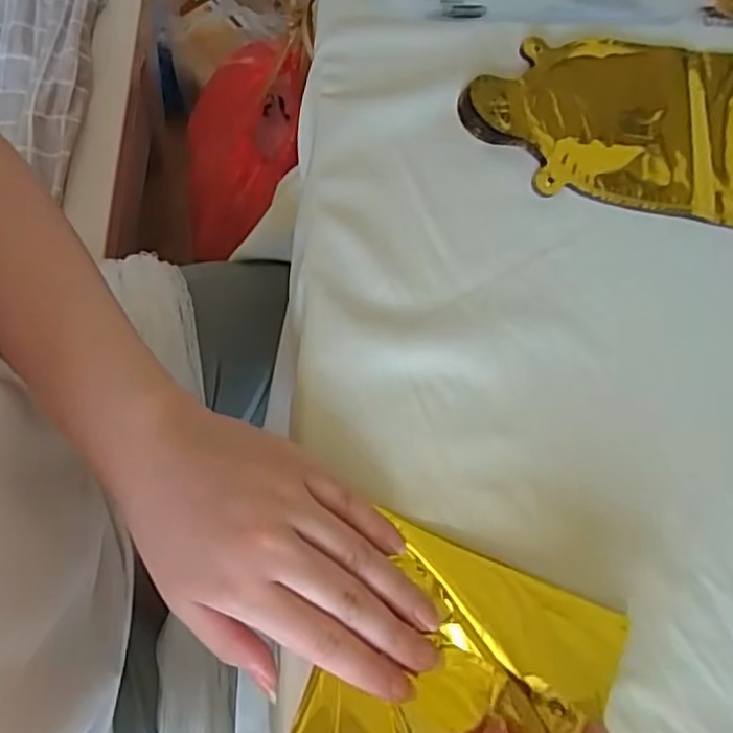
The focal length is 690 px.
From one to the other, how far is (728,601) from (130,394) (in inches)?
11.66

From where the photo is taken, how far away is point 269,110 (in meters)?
0.732

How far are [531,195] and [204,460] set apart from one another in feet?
0.771

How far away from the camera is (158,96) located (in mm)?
1040

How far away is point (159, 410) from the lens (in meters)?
0.317

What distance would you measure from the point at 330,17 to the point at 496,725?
38.1 centimetres

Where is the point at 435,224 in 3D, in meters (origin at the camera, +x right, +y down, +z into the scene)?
(0.035, -0.080, 0.380)

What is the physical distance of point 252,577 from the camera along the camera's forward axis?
11.49 inches

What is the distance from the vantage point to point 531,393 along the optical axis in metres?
0.371

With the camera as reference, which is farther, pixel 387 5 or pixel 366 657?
pixel 387 5

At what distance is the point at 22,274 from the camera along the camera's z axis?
0.321 metres

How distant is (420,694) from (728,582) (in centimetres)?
15.6

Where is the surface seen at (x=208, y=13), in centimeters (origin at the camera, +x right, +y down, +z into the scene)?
(-26.9, -60.0, 107.5)

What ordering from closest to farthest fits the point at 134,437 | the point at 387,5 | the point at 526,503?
1. the point at 134,437
2. the point at 526,503
3. the point at 387,5

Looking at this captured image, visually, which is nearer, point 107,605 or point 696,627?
point 696,627

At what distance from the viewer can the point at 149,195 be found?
1.148 meters

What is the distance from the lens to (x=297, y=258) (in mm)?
366

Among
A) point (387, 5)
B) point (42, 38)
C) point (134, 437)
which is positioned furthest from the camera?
point (42, 38)

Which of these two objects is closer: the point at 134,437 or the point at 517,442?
the point at 134,437

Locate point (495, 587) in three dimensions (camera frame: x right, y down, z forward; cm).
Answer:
(5.5, 9.8, 33.9)

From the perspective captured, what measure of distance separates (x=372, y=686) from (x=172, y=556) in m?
0.100

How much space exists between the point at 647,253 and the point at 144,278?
38.0 centimetres

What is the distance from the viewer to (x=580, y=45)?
41.6 centimetres
